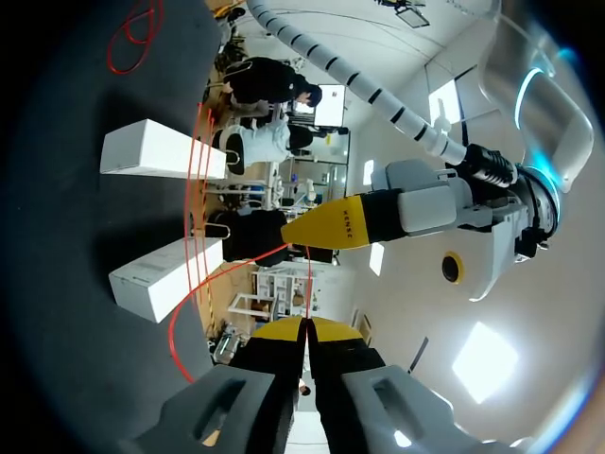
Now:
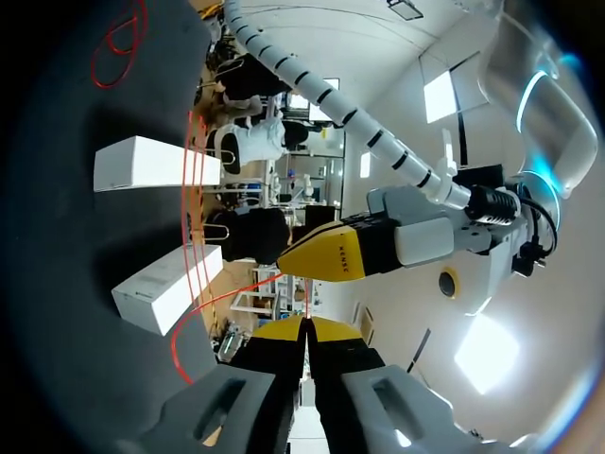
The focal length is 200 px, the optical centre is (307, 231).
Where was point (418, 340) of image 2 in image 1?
[415, 348]
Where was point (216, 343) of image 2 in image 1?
[212, 344]
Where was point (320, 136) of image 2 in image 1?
[325, 142]
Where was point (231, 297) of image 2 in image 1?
[229, 298]
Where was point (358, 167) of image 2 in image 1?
[361, 175]
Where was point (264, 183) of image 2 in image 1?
[267, 186]
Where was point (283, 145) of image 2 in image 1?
[287, 148]
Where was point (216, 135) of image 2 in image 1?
[221, 135]
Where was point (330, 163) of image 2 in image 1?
[333, 169]
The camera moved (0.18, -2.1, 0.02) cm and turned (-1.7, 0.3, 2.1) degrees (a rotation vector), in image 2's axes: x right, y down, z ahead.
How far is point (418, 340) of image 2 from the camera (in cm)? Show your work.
Match in image 1: (415, 348)
Lens distortion: too large to triangulate
Depth by eye ≈ 200.3 cm
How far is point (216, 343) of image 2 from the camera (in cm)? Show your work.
Match in image 1: (212, 344)
Lens distortion: too large to triangulate
Depth by eye ≈ 206.8 cm
